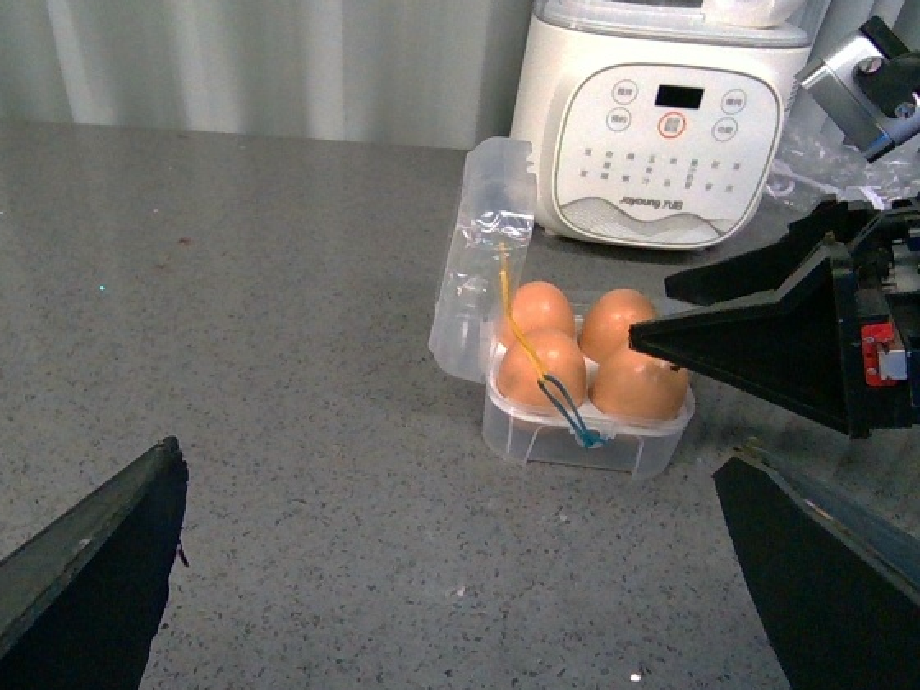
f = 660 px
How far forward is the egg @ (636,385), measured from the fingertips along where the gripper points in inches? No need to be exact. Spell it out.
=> seven inches
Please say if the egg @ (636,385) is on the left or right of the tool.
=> right
